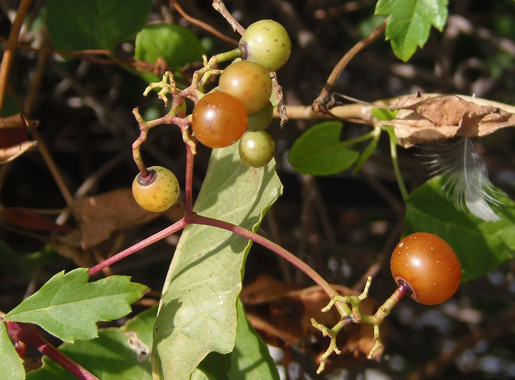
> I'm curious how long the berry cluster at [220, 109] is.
Approx. 2.4 centimeters
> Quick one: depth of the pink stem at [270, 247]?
Approx. 8.7 centimeters
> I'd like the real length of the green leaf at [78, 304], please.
Approx. 1.7 centimeters
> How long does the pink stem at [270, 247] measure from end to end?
Approx. 1.9 centimeters
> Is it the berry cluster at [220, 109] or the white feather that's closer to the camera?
The berry cluster
